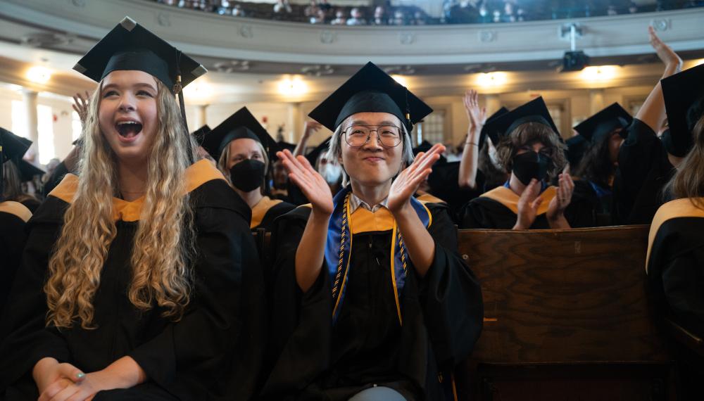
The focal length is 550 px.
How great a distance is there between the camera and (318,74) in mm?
15773

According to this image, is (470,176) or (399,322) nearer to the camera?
(399,322)

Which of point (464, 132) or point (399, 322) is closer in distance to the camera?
point (399, 322)

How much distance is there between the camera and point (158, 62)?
229 cm

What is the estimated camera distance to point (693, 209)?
2.20m

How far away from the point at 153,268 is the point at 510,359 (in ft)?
5.16

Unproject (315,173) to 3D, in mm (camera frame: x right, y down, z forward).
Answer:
(-134, -98, 1979)

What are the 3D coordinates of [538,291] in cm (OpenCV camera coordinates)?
(83, 41, 245)

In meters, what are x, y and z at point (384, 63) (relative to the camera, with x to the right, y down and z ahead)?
(0.90, -3.85, 15.37)

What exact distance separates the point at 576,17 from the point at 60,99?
653 inches

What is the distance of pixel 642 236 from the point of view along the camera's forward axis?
243cm

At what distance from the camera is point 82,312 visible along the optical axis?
6.48ft

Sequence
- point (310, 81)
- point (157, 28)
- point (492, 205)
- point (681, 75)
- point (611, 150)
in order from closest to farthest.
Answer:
point (681, 75) < point (492, 205) < point (611, 150) < point (157, 28) < point (310, 81)

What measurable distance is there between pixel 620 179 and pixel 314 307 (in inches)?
94.1

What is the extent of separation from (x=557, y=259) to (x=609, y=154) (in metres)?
2.40

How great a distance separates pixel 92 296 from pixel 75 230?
27 centimetres

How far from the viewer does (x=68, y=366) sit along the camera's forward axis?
180cm

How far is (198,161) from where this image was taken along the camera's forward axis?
2.39 meters

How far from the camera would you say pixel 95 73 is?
243 centimetres

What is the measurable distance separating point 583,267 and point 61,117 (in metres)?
20.0

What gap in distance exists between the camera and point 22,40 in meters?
11.5

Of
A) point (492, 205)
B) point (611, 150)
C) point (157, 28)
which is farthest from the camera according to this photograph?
point (157, 28)

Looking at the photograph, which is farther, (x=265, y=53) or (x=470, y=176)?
(x=265, y=53)
